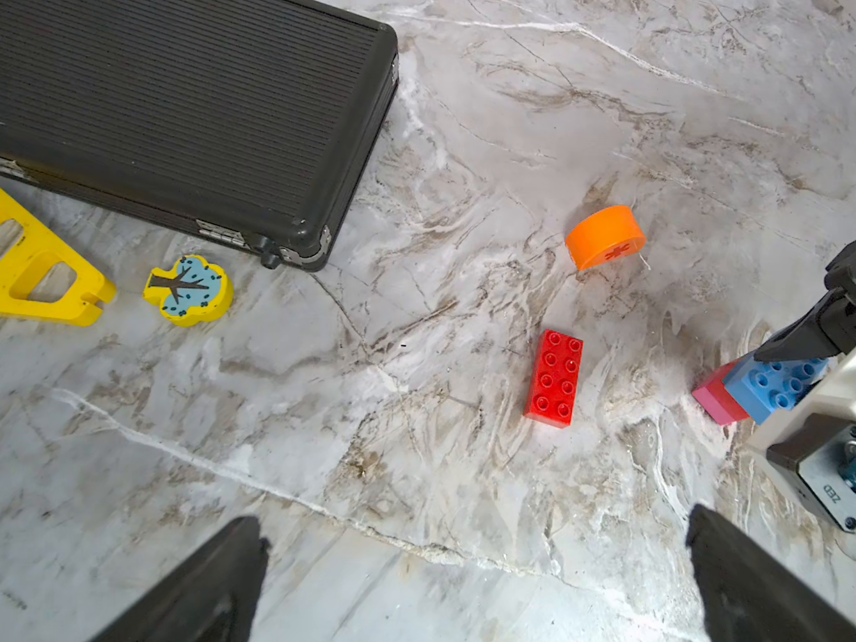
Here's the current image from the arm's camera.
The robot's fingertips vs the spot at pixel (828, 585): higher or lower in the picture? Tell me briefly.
The robot's fingertips are higher in the picture.
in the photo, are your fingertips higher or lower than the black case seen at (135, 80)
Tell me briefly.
The fingertips are lower in the photo.
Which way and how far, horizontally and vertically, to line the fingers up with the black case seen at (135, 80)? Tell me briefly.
Approximately 0.252 metres left and 0.074 metres up.
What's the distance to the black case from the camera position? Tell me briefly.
Depth: 0.319 metres.
